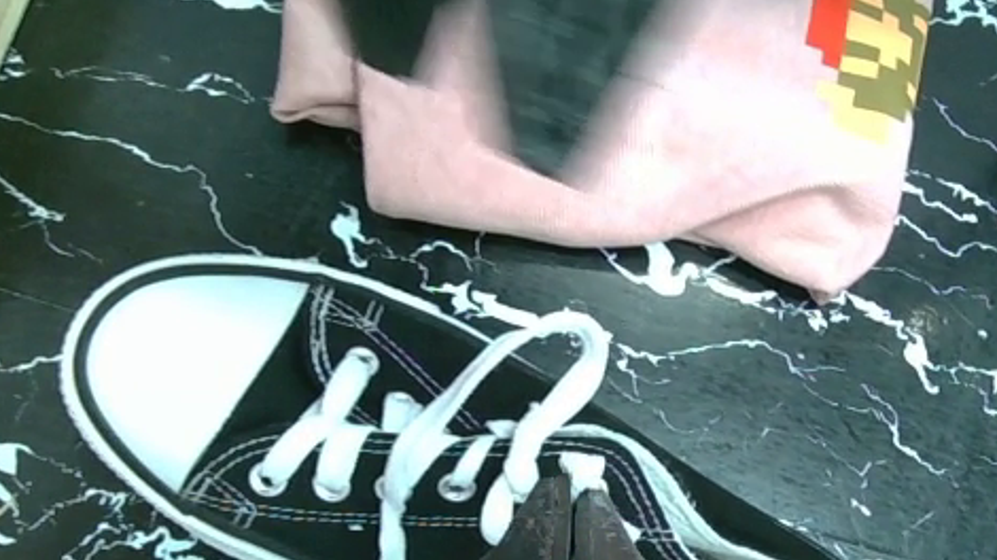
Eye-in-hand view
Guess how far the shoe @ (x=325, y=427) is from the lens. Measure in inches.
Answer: 8.5
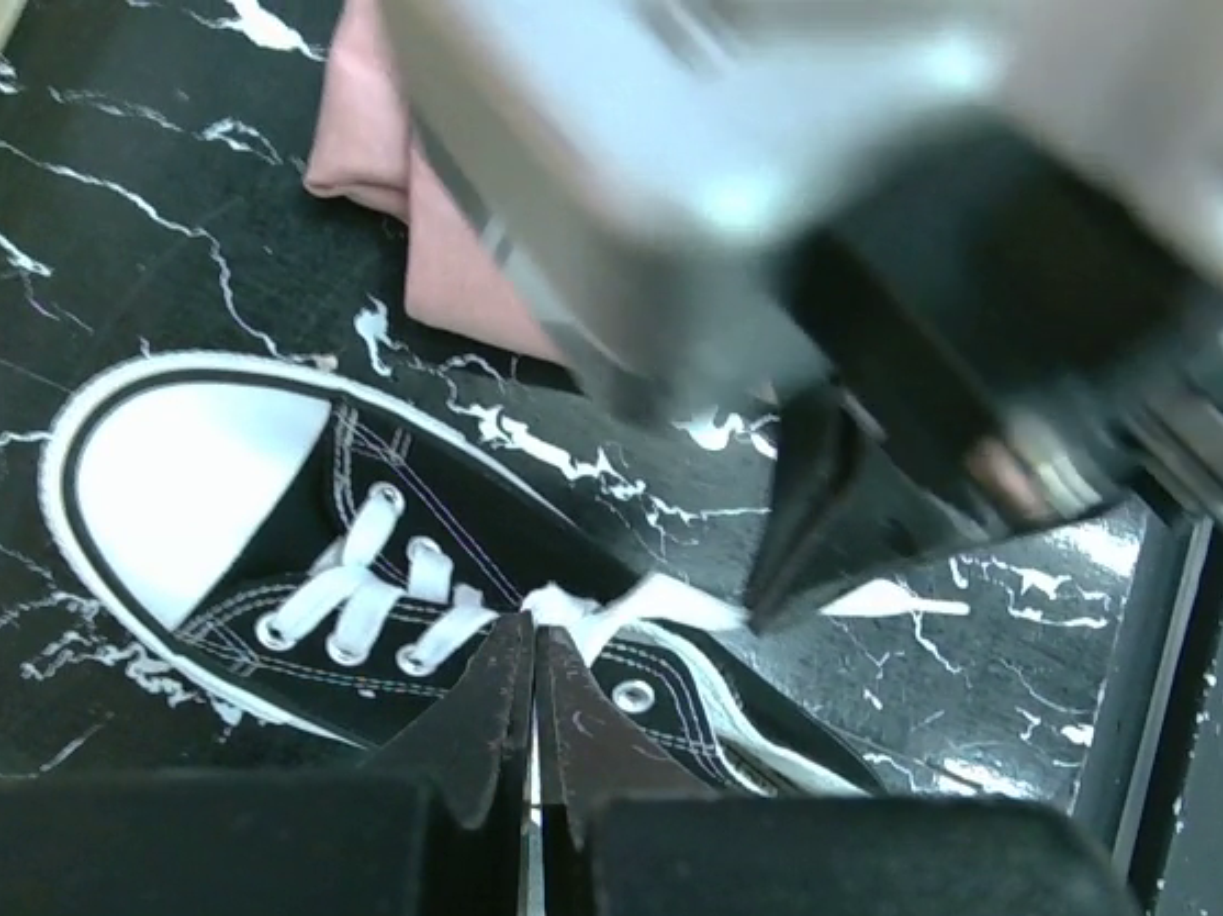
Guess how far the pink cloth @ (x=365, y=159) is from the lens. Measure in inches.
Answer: 9.6
